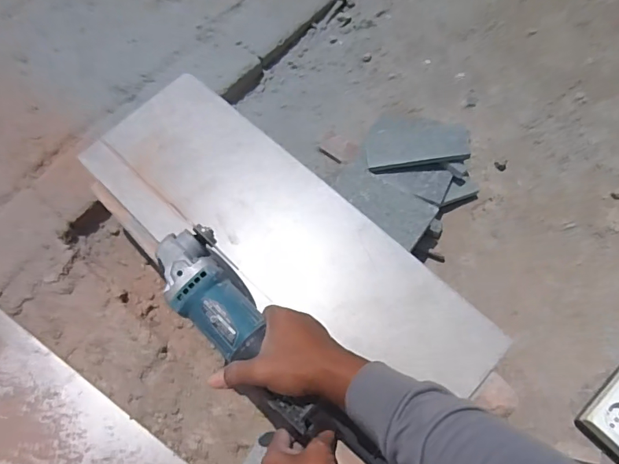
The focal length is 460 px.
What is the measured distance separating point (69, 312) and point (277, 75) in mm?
534

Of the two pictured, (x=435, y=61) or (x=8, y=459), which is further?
(x=435, y=61)

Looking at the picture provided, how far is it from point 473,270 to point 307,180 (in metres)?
0.28

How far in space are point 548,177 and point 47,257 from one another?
0.79m

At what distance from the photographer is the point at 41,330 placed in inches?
26.12

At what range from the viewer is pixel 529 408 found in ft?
1.97

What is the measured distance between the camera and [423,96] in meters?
0.82

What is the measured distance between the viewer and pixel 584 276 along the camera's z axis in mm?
670

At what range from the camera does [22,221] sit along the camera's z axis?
0.71m

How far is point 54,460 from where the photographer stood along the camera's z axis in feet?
1.89

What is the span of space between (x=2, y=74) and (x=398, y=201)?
2.392 feet

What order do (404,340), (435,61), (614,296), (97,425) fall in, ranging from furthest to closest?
(435,61) > (614,296) > (97,425) > (404,340)

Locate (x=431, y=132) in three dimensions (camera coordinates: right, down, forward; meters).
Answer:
(0.188, -0.153, 0.714)

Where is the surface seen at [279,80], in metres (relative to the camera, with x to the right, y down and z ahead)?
(-0.055, -0.280, 0.851)

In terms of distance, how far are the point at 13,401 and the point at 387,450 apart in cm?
50.9

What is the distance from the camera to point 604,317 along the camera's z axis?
2.120 ft

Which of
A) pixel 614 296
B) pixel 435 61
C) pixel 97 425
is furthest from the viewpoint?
pixel 435 61

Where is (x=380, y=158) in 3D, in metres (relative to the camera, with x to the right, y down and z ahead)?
(0.110, -0.113, 0.710)

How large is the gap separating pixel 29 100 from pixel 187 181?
1.224ft

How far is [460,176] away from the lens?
71.9cm

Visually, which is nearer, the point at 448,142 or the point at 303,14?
the point at 448,142

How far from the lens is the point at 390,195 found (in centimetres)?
66.5

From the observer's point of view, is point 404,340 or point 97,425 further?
point 97,425
